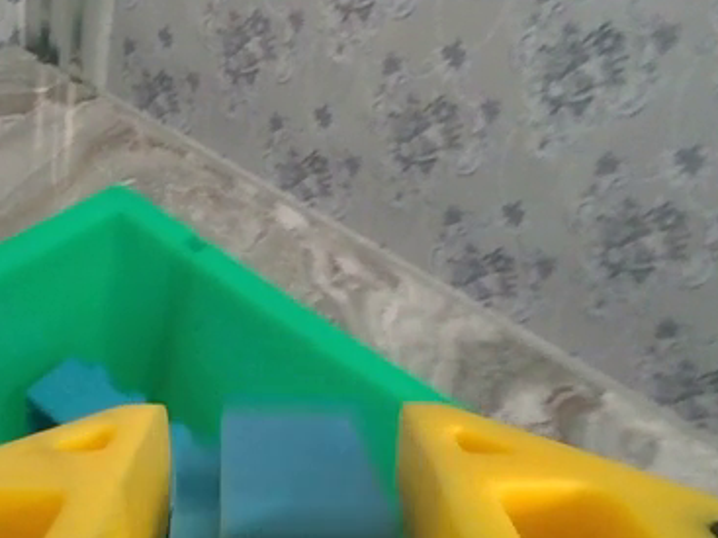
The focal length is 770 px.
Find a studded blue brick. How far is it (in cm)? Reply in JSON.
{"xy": [308, 515], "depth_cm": 7.7}
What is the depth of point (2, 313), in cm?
20.3
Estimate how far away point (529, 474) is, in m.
0.07
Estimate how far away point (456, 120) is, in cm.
39.1
